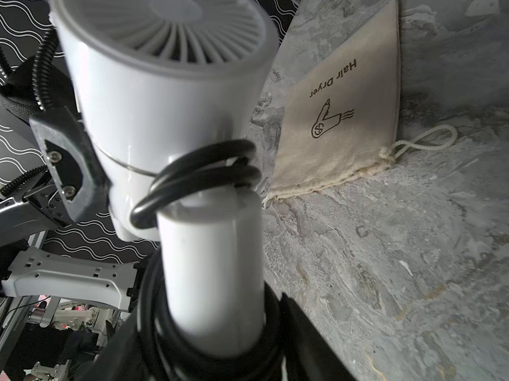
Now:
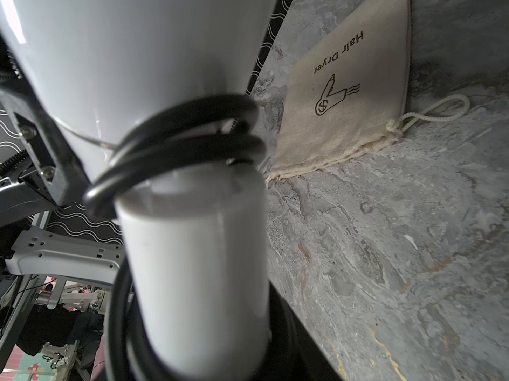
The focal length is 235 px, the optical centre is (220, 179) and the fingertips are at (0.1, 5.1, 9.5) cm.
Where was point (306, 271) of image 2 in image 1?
[304, 294]
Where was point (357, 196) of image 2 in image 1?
[352, 219]
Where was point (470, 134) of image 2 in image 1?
[458, 163]
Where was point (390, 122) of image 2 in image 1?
[382, 149]
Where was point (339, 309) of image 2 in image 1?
[337, 334]
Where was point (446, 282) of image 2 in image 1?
[440, 310]
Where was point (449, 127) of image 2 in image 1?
[439, 155]
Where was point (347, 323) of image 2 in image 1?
[345, 349]
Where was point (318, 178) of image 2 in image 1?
[315, 199]
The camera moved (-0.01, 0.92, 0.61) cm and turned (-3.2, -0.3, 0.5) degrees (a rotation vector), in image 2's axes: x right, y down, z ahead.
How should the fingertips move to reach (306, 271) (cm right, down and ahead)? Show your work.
Same point in image 1: (304, 294)
Lens distortion: small
Corrected for the turn = (304, 294) rotated by (3.2, 0.3, -0.5) degrees = (304, 278)
Disparity in y = 278 - 271 = 7 px, too small to triangulate
Depth ≈ 28.7 cm
Right of the camera ≈ 10.5 cm
Down from the camera ≈ 10.6 cm
From the fingertips = (right, down, depth) - fingertips = (10.5, 10.6, 28.7) - (0.1, 5.1, 9.5) = (10.4, 5.5, 19.2) cm
If I closed now, would that point be between the fingertips? no
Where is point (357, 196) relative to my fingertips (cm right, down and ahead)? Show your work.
Same point in image 1: (352, 219)
Lens distortion: small
Corrected for the turn = (352, 219) rotated by (3.2, 0.3, -0.5) degrees = (353, 205)
Disparity in y = 205 - 196 = 9 px, too small to triangulate
Depth ≈ 26.2 cm
Right of the camera = (x - centre x) * depth / focal length = (357 - 220) * 26.2 / 235 = 15.3 cm
Down from the camera = (y - centre y) * depth / focal length = (196 - 179) * 26.2 / 235 = 1.9 cm
From the fingertips = (right, down, depth) - fingertips = (15.3, 1.9, 26.2) - (0.1, 5.1, 9.5) = (15.2, -3.2, 16.7) cm
If I closed now, would that point be between the fingertips? no
